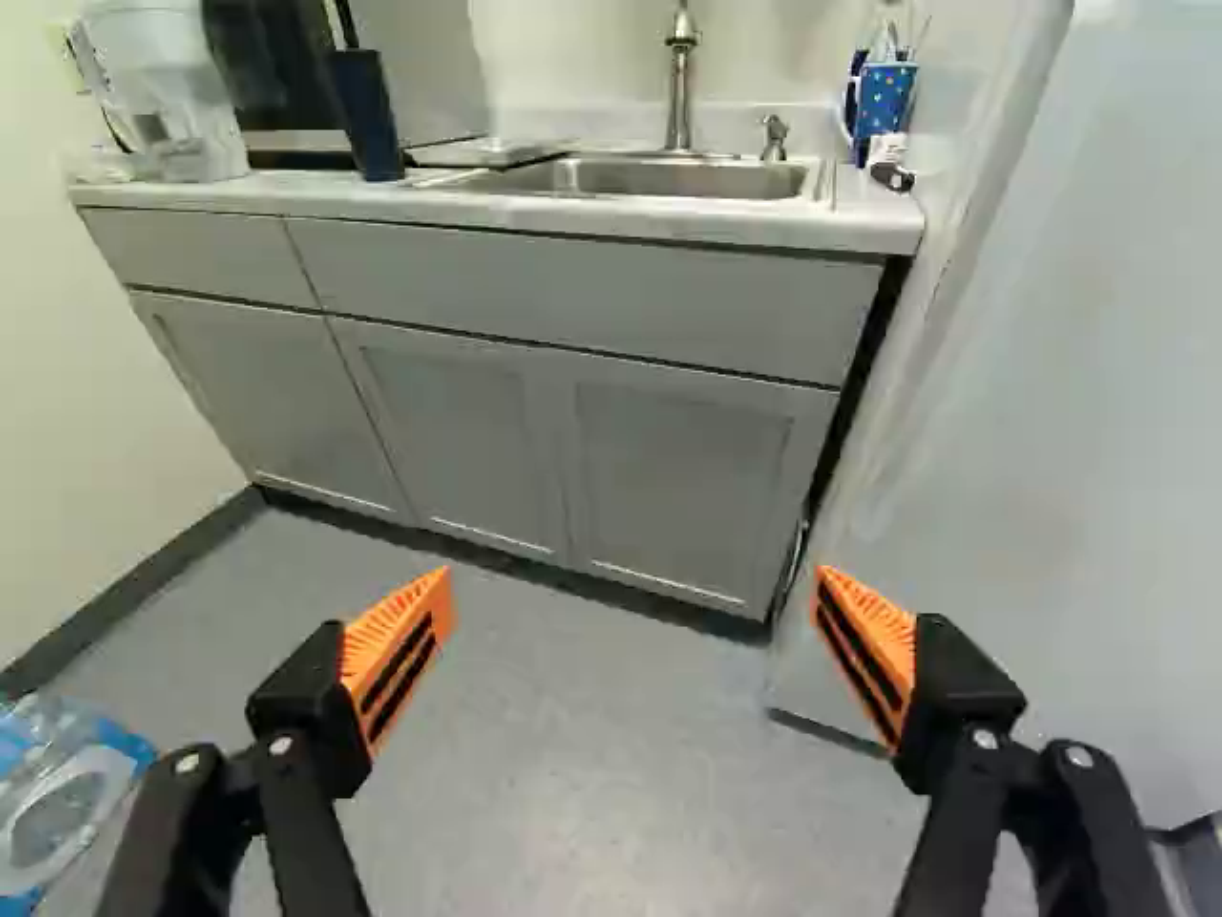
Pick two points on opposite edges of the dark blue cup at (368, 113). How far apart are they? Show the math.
Physical span ≈ 7.5 cm
Edges: (342, 120), (390, 109)
Span in pixels = sqrt((390 - 342)^2 + (120 - 109)^2) = 49 px
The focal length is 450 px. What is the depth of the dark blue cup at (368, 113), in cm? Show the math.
Distance = focal length * physical span / span in pixels = 450 * 7.5 / 49 = 68.9 cm
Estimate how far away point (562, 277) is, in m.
0.653
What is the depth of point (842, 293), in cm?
55.2
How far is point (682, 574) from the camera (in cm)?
99.3
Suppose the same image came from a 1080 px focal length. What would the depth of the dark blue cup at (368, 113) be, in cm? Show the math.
Distance = focal length * physical span / span in pixels = 1080 * 7.5 / 49 = 165.3 cm
